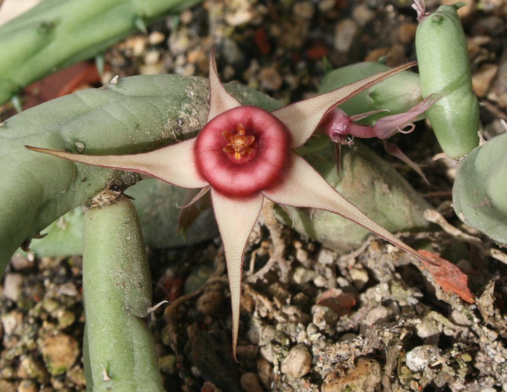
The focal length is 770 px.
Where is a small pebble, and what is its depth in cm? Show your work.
Position in the image: (59, 352)
Edges: (54, 336), (64, 372)
Size in pixels = √((64 - 54)² + (372 - 336)²) = 37 px
Physical size ≈ 1.1 cm
Distance from the camera = focal length · physical size / size in pixels = 770 · 1.1 / 37 = 22.9 cm
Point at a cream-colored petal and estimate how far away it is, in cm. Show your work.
Position in the image: (147, 162)
Edges: (26, 146), (196, 169)
Size in pixels = √((196 - 26)² + (169 - 146)²) = 172 px
Physical size ≈ 3.6 cm
Distance from the camera = focal length · physical size / size in pixels = 770 · 3.6 / 172 = 16.1 cm
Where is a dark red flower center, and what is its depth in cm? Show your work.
Position in the image: (243, 151)
Edges: (201, 173), (286, 127)
Size in pixels = √((286 - 201)² + (173 - 127)²) = 97 px
Physical size ≈ 2.0 cm
Distance from the camera = focal length · physical size / size in pixels = 770 · 2.0 / 97 = 15.9 cm
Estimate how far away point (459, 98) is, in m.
0.17
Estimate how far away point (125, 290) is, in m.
0.17
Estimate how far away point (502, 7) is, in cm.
25.3
